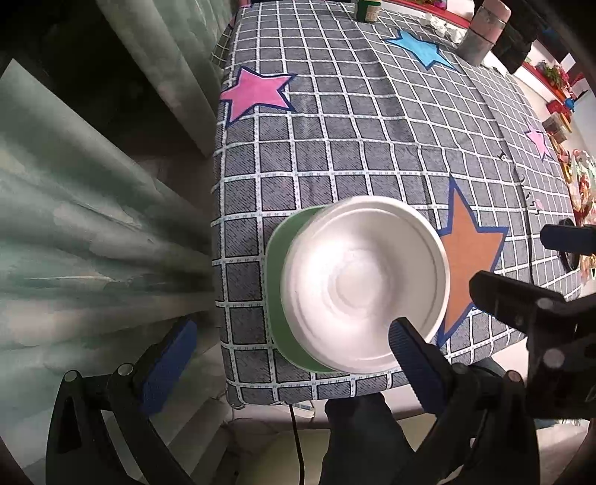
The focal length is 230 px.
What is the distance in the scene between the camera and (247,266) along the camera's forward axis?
18.0 cm

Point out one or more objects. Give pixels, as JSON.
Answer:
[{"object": "orange star", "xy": [468, 257]}, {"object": "green plate", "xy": [278, 284]}, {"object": "white bowl", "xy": [367, 287]}, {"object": "checked tablecloth", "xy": [373, 131]}]

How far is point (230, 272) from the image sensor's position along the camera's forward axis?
180 mm
